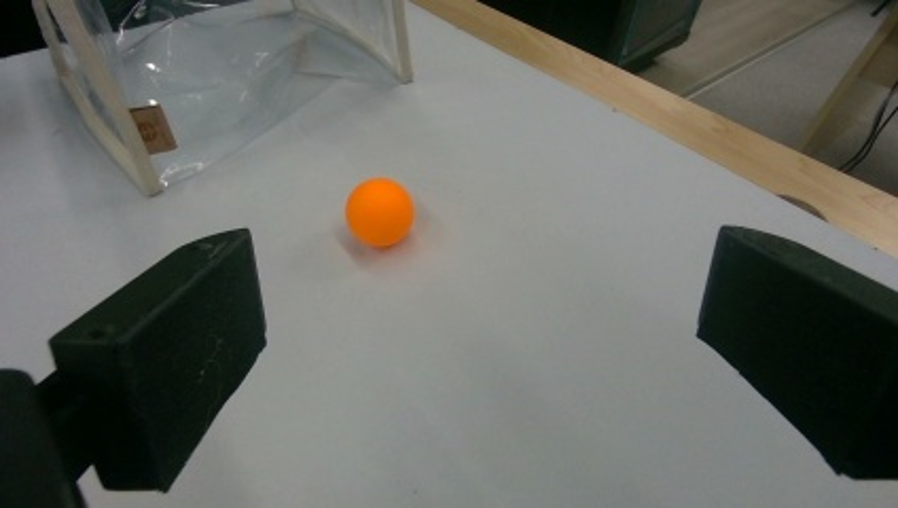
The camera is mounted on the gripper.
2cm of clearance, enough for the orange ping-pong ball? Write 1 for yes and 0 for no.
0
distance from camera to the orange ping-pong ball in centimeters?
26cm
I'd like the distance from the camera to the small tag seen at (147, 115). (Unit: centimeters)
28cm
